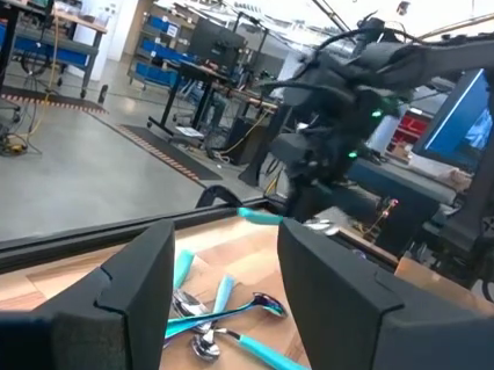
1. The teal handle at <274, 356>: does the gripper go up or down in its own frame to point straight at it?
down
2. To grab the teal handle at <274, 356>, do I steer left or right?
right
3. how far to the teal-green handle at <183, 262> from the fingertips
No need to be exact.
37 centimeters
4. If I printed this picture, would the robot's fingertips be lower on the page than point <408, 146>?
yes
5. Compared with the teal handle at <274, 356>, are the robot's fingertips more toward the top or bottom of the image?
top
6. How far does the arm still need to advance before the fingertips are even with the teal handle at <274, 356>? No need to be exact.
18 centimeters
